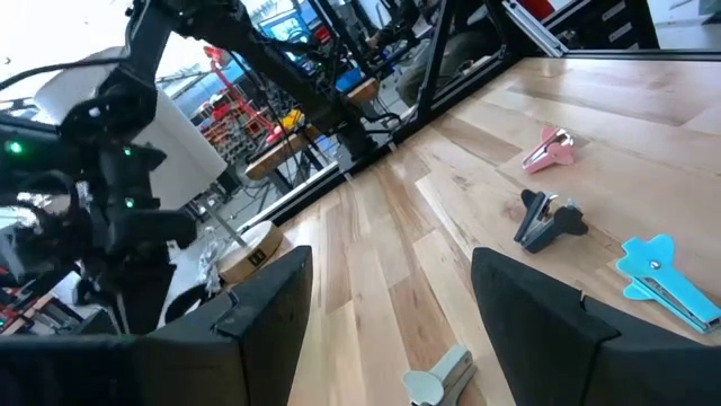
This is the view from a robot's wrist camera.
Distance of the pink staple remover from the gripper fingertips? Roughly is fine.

That's about 34 cm.

